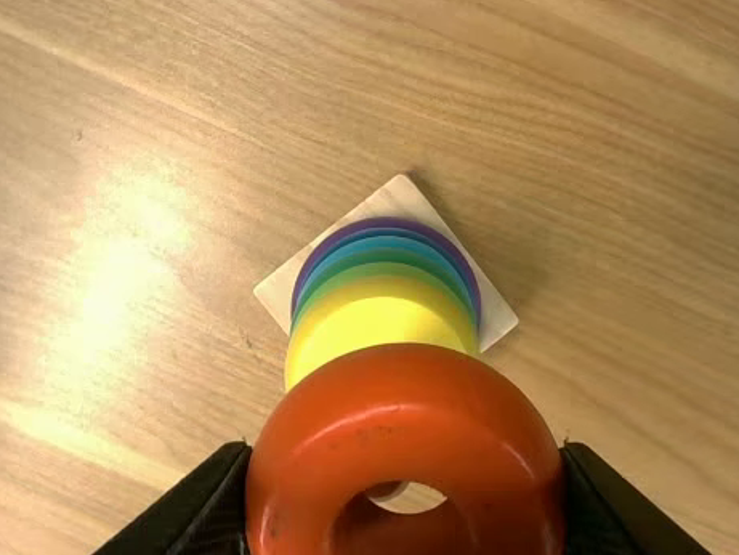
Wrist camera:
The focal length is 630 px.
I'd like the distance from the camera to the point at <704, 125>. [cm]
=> 27.4 cm
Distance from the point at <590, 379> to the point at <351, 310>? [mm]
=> 183 mm
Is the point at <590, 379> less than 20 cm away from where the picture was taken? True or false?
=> false
